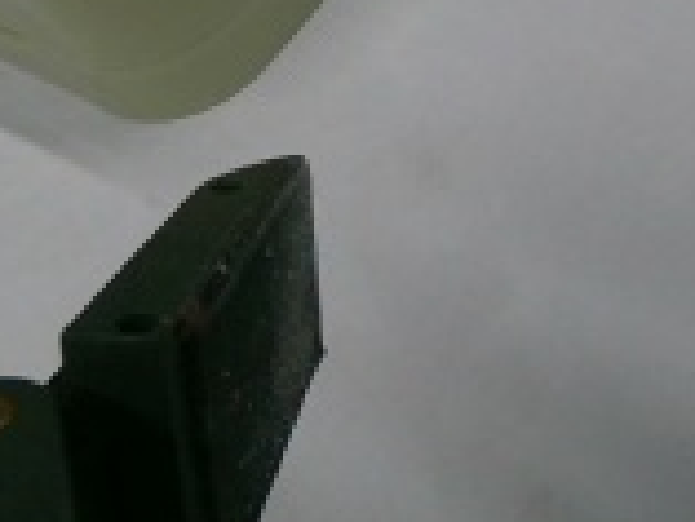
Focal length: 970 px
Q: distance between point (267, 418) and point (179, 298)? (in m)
0.019 m
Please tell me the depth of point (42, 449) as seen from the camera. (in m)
0.070 m
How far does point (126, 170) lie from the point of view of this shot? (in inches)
7.1 in
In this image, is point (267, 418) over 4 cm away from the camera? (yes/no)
Yes
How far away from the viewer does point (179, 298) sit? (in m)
0.077 m
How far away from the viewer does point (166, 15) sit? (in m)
0.164 m
